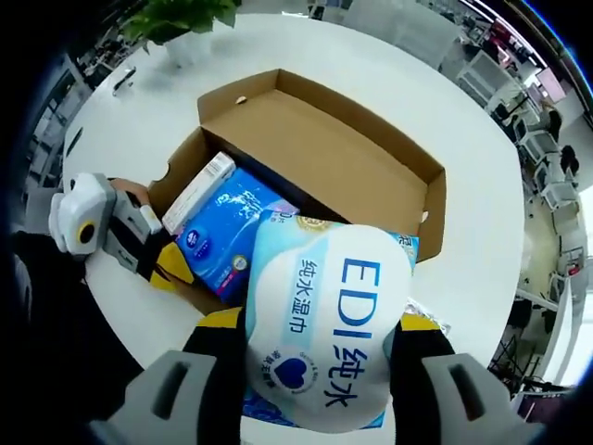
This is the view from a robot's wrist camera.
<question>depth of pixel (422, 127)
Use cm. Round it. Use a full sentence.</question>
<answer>From the lens, pixel (422, 127) is about 32 cm away.</answer>
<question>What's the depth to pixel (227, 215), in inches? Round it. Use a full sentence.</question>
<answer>The camera is separated from pixel (227, 215) by 7 in.</answer>
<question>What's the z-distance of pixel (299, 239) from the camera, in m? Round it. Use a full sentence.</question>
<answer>Seen from the camera, pixel (299, 239) lies at a depth of 0.09 m.</answer>
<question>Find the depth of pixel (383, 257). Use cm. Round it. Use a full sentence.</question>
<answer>Pixel (383, 257) sits 8 cm from the camera.</answer>
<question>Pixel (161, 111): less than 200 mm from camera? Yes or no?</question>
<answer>No.</answer>
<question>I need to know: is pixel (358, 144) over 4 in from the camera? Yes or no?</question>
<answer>Yes.</answer>
